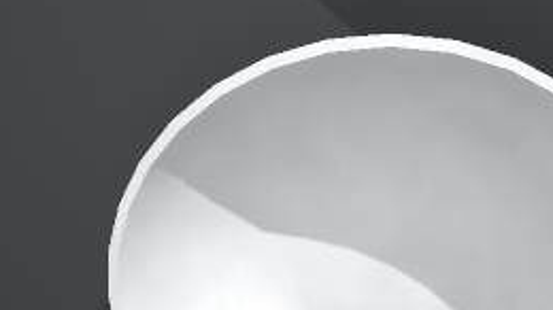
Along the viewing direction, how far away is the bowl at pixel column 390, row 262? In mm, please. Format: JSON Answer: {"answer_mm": 184}
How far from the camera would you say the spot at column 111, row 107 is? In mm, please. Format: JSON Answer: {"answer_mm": 191}
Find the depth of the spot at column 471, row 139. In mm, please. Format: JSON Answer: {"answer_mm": 160}
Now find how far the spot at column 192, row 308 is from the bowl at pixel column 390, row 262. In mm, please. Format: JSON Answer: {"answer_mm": 69}
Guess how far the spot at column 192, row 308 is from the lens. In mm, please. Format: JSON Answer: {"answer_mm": 185}
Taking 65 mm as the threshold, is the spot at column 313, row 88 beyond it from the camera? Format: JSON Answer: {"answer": true}
